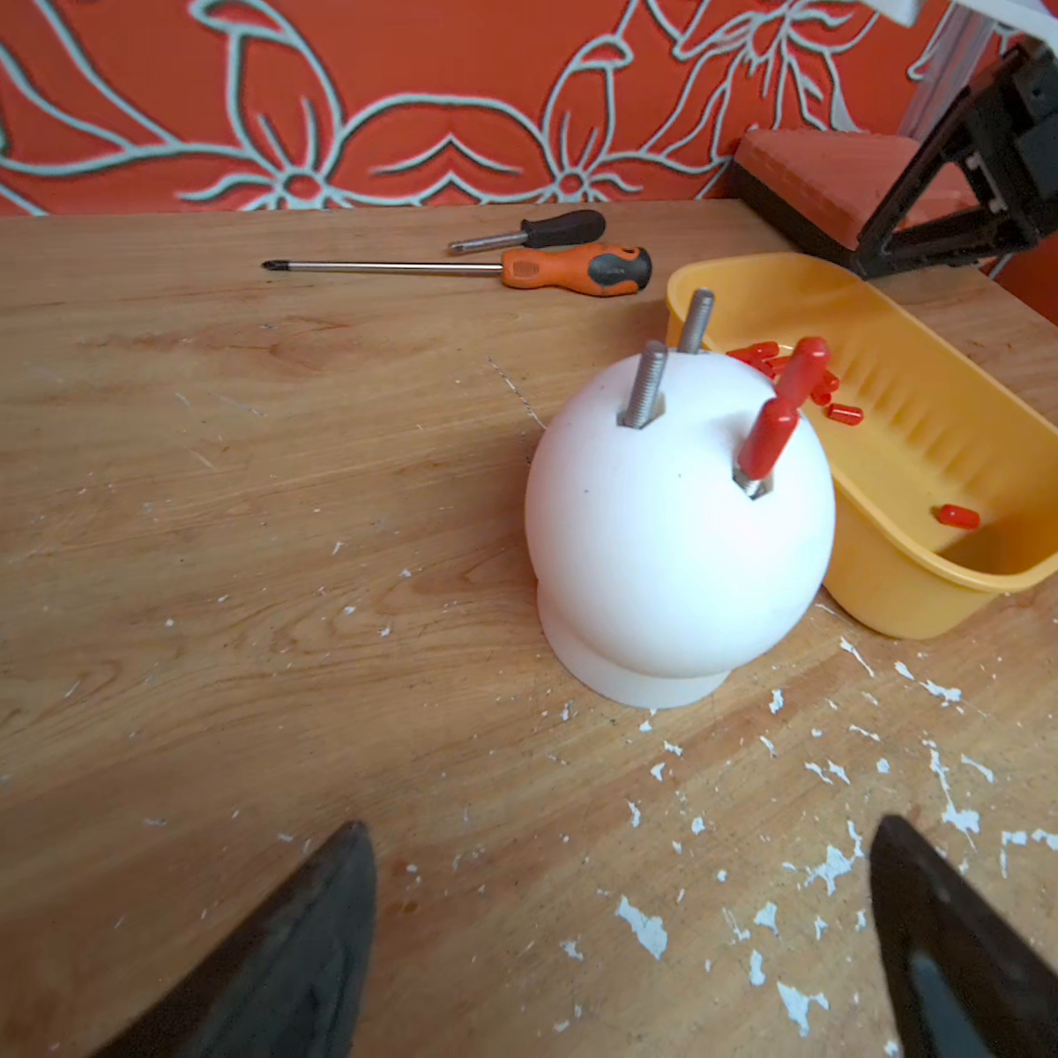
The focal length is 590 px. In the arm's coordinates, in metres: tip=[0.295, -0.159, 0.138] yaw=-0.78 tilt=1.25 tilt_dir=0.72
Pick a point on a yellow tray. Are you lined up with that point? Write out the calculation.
Yellow tray: at (952, 443)
Where the gripper would land if lowered vertically: (540, 981)
Offset right in the image ~ 0.237 m
Offset up in the image ~ 0.264 m
Image right, in the arm's axes = (cos(yaw), sin(yaw)) = (cos(-0.78), sin(-0.78)) = (0.711, -0.703)
Image up, in the arm's axes = (-sin(yaw), cos(yaw)) = (0.703, 0.711)
Move = offset right * image right + offset up * image up = 0.237 * (0.711, -0.703) + 0.264 * (0.703, 0.711) = (0.354, 0.021) m
New position = tip + move = (0.295, -0.159) + (0.354, 0.021) = (0.649, -0.138) m
Length of the move = sqrt(0.354**2 + 0.021**2) = 0.355 m
Lined up (within 0.02 m)? 0.355 >= 0.02, so no
